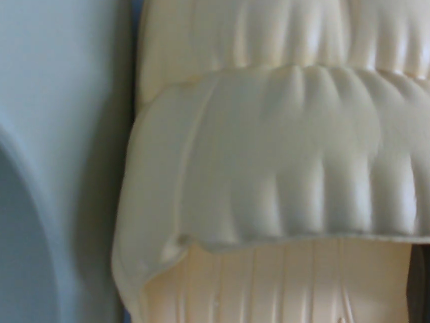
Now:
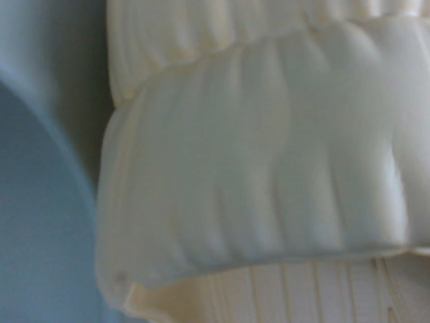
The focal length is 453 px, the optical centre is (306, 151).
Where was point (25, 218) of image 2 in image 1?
out of view
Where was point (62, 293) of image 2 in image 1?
out of view
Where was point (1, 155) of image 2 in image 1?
out of view
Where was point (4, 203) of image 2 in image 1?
out of view
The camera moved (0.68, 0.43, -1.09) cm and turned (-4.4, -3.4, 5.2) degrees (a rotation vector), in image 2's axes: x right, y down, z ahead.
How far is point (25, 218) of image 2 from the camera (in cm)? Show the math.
Same point in image 1: out of view, so can't triangulate
Depth ≈ 14.4 cm
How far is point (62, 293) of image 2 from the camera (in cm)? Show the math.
Same point in image 1: out of view, so can't triangulate
Depth ≈ 14.5 cm
